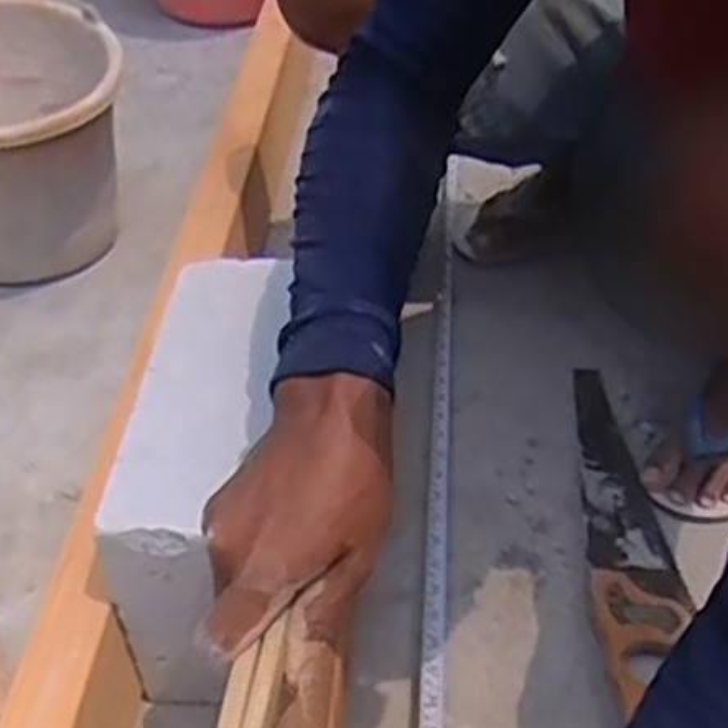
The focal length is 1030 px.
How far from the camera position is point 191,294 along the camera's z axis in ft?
2.587

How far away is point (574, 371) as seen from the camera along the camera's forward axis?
1.023 m

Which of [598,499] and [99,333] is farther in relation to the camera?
[99,333]

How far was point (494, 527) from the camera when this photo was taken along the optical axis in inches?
34.08

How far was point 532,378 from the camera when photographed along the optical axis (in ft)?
3.339

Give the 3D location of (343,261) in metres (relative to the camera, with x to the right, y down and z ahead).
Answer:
(-0.010, -0.053, 0.561)

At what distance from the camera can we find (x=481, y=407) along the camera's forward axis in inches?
38.70

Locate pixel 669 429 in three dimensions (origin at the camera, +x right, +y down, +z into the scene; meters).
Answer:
(0.285, 0.061, 0.939)

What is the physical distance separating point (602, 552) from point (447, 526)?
5.20 inches

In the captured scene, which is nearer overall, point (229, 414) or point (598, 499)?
point (229, 414)

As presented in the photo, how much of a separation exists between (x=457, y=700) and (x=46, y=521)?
0.382 metres

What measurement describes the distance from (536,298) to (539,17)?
30.2 cm

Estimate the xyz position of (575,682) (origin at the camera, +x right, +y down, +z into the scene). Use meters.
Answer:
(0.160, 0.242, 0.750)

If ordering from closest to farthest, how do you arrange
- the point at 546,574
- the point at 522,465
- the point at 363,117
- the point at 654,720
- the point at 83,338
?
the point at 654,720 → the point at 363,117 → the point at 546,574 → the point at 522,465 → the point at 83,338

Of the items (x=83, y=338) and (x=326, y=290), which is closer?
(x=326, y=290)

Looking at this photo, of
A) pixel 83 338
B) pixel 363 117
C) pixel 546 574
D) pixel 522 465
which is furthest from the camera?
pixel 83 338

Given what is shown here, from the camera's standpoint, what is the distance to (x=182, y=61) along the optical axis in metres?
1.529

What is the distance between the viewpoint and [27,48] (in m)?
1.199

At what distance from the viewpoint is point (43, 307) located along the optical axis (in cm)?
108.5

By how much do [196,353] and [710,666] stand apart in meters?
0.415

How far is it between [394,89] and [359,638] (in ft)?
1.341

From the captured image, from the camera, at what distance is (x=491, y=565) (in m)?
0.839

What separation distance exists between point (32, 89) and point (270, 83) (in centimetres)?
26.0
